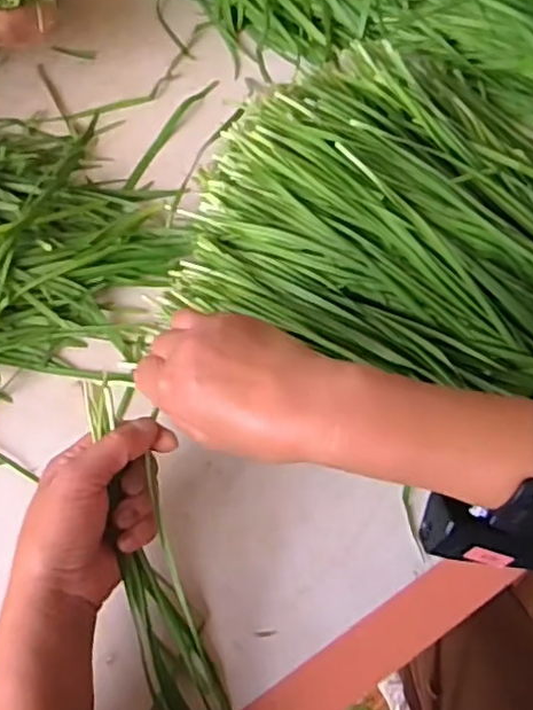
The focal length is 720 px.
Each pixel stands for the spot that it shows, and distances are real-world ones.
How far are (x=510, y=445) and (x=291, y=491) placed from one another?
0.588 ft

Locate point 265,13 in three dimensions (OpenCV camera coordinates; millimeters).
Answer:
(-1, -335, 722)

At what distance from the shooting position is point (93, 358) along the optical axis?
1.724 ft

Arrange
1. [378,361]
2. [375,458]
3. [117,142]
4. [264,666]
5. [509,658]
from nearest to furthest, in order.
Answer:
[375,458] → [264,666] → [378,361] → [509,658] → [117,142]

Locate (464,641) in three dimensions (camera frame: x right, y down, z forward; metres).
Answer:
(0.176, 0.254, 0.629)

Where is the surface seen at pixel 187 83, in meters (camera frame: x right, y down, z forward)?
(-0.075, -0.257, 0.693)

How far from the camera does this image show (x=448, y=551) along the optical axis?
373mm

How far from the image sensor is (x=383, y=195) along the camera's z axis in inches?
20.79

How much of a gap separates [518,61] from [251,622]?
54.3 cm

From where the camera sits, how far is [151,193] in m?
0.614

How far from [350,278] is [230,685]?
0.940ft

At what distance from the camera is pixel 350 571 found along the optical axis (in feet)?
1.460

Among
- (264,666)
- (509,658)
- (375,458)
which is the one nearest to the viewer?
(375,458)

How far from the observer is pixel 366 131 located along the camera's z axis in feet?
1.854

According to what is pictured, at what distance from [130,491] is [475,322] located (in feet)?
0.867

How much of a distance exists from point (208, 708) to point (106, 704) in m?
0.057

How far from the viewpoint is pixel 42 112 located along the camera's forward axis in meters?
0.676

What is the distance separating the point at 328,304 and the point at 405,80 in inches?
8.35

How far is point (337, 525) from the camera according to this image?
458mm

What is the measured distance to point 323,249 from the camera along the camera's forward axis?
535 millimetres

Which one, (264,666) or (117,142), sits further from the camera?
(117,142)

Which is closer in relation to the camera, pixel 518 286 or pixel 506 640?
pixel 518 286

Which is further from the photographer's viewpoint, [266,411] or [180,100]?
[180,100]
